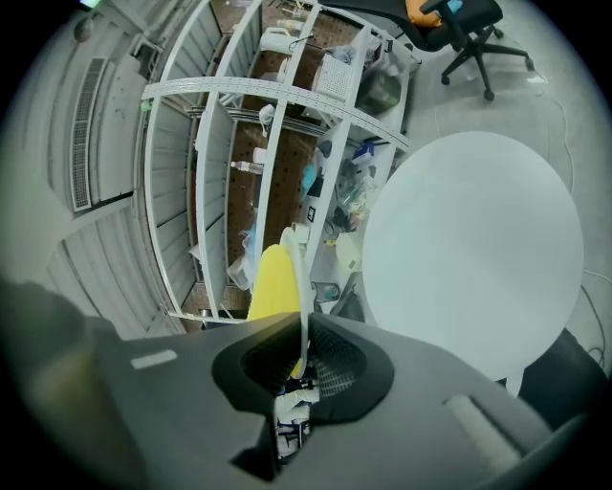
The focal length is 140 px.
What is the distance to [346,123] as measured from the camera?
0.760 metres

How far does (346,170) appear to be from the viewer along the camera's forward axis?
1291mm

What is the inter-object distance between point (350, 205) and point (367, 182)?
0.804 ft

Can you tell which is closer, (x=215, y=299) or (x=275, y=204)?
(x=215, y=299)

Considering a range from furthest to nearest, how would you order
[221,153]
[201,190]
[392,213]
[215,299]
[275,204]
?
[275,204], [215,299], [221,153], [201,190], [392,213]

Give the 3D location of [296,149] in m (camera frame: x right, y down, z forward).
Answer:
(-0.111, -0.935, 1.309)

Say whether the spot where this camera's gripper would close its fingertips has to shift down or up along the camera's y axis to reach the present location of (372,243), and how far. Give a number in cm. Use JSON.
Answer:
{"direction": "up", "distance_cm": 5.0}

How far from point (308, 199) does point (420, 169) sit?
106.4cm

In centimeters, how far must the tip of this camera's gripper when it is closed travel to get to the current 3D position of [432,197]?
34.6

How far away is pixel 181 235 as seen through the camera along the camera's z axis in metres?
1.205

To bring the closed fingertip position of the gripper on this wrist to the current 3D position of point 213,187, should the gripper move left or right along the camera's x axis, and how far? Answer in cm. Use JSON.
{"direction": "left", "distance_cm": 75.3}

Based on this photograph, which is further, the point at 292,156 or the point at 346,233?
the point at 292,156

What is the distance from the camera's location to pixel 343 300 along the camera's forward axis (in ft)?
4.522

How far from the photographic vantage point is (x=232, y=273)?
3.812ft

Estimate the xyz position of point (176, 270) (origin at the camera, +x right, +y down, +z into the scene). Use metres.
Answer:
(-1.308, 0.276, 1.134)

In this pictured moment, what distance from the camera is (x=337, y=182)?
136.1cm

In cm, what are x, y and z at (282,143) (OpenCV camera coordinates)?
(-25.0, -98.0, 125.0)

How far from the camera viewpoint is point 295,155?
1.333m

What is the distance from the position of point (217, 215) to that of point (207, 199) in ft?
1.048

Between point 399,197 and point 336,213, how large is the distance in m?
1.214

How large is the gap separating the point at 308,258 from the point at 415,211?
95.2 cm

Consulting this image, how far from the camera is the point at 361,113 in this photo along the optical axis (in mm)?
733

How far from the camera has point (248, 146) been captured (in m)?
1.203

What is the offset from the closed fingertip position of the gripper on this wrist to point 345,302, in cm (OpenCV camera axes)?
(37.7, 53.8, 122.6)

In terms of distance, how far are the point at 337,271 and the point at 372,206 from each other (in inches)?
29.71

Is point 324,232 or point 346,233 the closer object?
point 346,233

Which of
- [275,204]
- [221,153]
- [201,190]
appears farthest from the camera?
[275,204]
